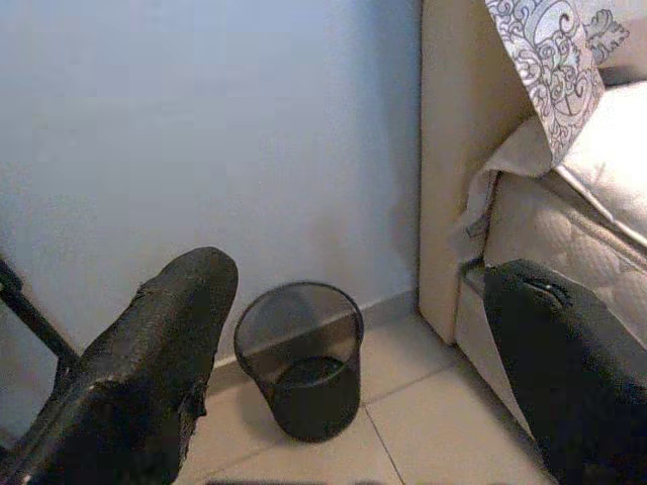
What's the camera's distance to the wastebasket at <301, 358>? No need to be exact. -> Around 98 cm.
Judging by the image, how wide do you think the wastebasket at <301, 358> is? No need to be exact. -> Around 24 cm.
